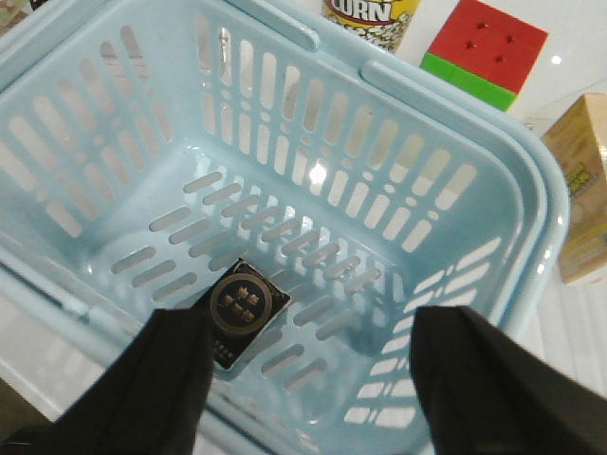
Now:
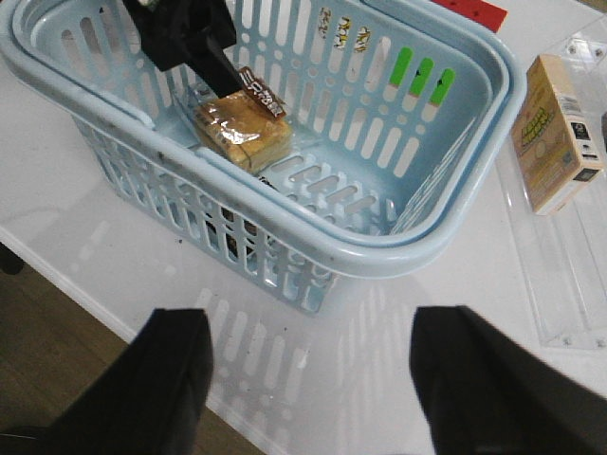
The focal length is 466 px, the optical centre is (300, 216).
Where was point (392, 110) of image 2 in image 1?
[400, 191]
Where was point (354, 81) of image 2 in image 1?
[354, 157]
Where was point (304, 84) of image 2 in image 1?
[297, 149]
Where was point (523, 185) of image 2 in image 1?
hidden
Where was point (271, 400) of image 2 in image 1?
out of view
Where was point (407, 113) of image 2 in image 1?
[417, 197]
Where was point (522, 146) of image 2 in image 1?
hidden
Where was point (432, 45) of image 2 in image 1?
[448, 138]
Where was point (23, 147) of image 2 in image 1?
out of view
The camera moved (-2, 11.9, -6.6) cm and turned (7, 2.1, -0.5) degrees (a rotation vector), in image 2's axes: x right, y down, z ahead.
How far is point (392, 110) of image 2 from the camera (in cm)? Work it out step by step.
In image 1: (400, 191)
Lens distortion: small
Corrected for the turn = (400, 191) rotated by (-7, -2.1, 0.5) degrees = (382, 249)
Parallax in y = 249 - 110 = 139 px
Pixels from centre = 249 - 216 = 33 px
Depth = (focal length * move down - pixels from centre * move ahead) / parallax = (466 * 11.9 - 33 * (-6.6)) / 139 = (5545.4 - (-217.8)) / 139 = 5763.2 / 139 = 41.5 cm
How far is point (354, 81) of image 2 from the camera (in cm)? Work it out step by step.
In image 1: (354, 157)
Lens distortion: small
Corrected for the turn = (354, 157) rotated by (-7, -2.1, 0.5) degrees = (337, 215)
Parallax in y = 215 - 81 = 134 px
Pixels from centre = 215 - 216 = -1 px
Depth = (focal length * move down - pixels from centre * move ahead) / parallax = (466 * 11.9 - (-1) * (-6.6)) / 134 = (5545.4 - 6.6) / 134 = 5538.8 / 134 = 41.3 cm
